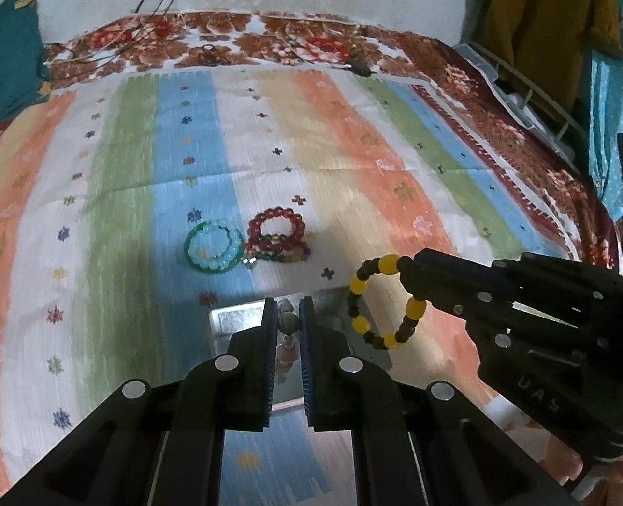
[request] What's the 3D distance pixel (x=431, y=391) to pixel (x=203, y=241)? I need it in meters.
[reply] 0.323
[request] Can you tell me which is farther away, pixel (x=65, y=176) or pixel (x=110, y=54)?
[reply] pixel (x=110, y=54)
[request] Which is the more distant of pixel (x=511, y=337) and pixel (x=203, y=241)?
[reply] pixel (x=203, y=241)
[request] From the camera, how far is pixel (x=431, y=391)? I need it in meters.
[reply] 0.067
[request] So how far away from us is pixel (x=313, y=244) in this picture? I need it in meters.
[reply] 0.375
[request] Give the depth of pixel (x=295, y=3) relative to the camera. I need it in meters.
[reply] 0.747
